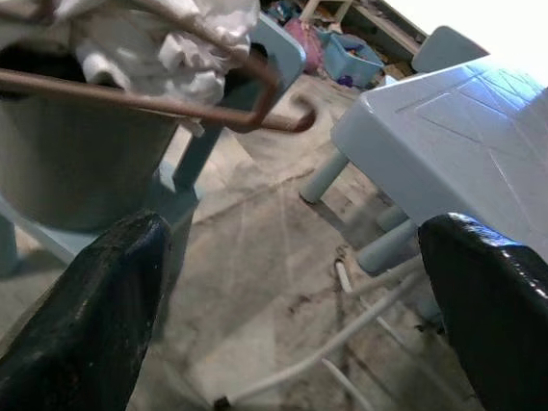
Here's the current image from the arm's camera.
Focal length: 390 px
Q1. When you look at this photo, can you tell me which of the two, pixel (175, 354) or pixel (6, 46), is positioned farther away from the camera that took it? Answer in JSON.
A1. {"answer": "pixel (175, 354)"}

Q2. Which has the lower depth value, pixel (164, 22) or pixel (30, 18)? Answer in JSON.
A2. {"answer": "pixel (30, 18)"}

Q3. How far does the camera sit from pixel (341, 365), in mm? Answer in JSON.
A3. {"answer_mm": 1023}

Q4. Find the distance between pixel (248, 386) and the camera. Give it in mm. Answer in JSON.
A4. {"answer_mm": 835}

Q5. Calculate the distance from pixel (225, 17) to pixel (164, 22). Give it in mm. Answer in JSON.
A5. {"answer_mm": 104}

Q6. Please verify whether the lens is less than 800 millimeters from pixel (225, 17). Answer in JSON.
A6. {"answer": true}

